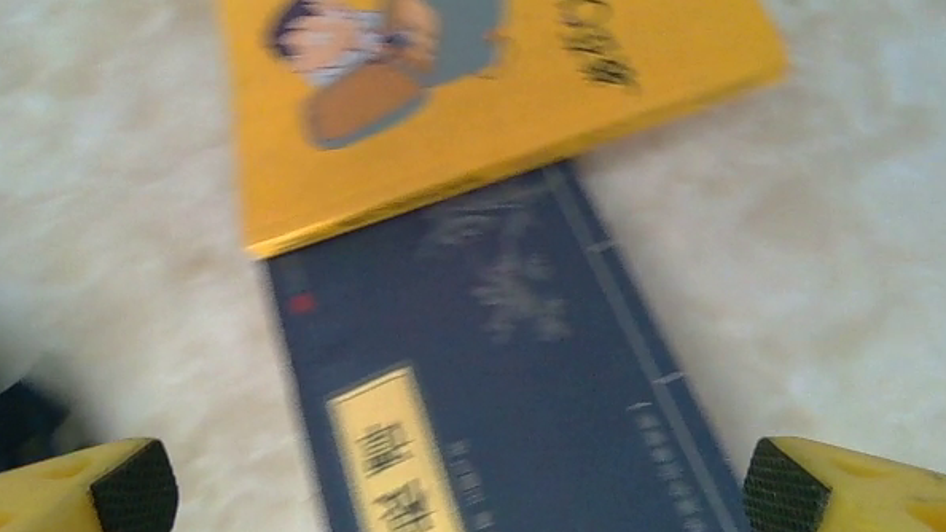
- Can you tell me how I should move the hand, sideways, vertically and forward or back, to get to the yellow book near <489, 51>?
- 0.01 m to the right, 0.03 m up, 0.18 m forward
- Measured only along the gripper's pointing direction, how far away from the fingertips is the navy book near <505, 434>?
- ~0.09 m
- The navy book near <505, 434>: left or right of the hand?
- right
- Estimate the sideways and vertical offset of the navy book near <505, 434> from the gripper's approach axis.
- 0.02 m to the right, 0.08 m down
